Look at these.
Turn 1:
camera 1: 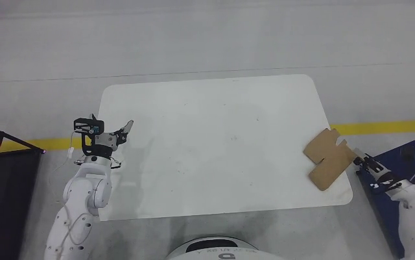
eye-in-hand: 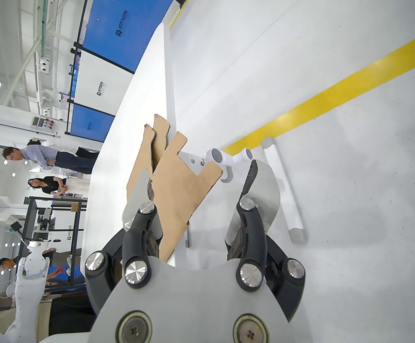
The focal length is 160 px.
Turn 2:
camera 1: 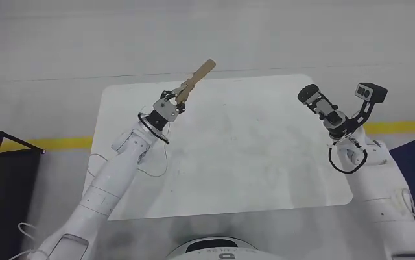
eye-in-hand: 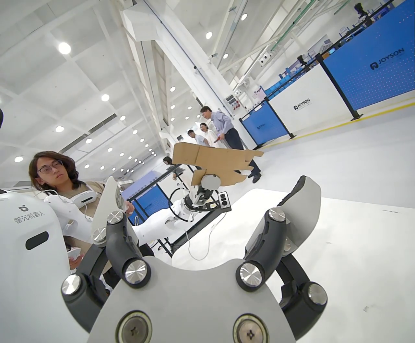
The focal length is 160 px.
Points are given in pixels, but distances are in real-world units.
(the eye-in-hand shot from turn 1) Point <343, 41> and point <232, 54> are 72.6 cm apart.
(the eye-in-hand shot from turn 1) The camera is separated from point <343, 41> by 56.1 cm.
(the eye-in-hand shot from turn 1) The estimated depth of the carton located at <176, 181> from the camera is 16.5 cm.
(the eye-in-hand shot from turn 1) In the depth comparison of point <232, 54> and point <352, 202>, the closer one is point <352, 202>.
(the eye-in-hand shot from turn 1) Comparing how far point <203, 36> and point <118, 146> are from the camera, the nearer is point <118, 146>.
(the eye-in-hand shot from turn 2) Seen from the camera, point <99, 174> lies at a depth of 549.8 cm.
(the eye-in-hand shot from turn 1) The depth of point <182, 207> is 15.5 cm.
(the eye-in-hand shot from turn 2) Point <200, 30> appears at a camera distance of 352.2 cm.
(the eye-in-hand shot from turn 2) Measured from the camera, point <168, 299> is 5.3 cm away.
